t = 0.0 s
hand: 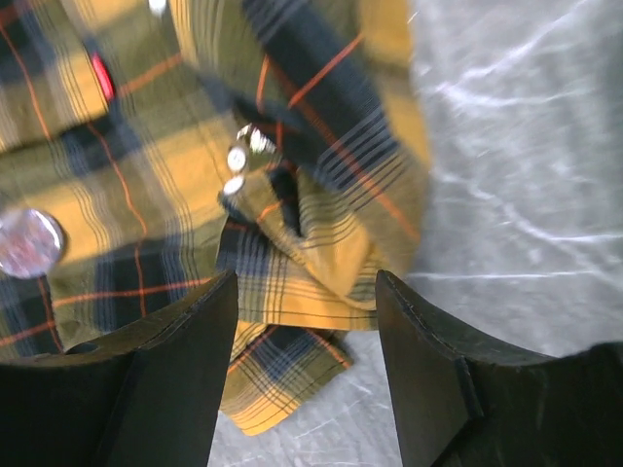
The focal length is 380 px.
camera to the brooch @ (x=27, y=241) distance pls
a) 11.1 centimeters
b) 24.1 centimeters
b
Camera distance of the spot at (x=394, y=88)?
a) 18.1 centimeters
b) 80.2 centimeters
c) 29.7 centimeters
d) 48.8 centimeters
a
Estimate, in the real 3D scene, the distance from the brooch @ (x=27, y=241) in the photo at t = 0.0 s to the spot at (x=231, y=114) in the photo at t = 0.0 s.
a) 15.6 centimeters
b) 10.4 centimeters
a
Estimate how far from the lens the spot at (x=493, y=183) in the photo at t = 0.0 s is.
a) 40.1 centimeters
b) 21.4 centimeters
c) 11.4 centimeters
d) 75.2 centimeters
b
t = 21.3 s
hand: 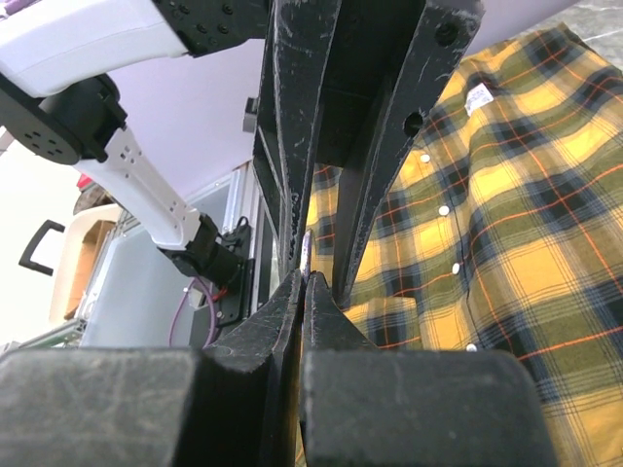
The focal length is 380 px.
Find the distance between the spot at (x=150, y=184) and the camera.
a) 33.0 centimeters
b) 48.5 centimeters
b
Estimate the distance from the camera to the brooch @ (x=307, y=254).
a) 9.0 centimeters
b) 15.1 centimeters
b
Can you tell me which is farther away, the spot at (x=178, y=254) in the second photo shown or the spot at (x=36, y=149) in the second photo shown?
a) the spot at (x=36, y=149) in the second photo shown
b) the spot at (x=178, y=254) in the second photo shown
b
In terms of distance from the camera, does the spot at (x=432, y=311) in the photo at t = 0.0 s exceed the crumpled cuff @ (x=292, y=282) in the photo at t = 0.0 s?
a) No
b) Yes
a
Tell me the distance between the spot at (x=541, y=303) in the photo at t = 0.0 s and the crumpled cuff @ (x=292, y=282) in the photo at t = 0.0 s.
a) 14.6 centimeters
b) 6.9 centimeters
a
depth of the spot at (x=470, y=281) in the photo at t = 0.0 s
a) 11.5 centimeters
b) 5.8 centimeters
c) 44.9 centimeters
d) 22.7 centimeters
d
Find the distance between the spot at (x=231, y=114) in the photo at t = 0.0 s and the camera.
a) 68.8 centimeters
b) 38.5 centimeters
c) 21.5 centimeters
c
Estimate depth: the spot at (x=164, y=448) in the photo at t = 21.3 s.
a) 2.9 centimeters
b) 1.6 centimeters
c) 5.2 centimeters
a
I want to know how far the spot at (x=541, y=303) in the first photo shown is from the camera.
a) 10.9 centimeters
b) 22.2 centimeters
b
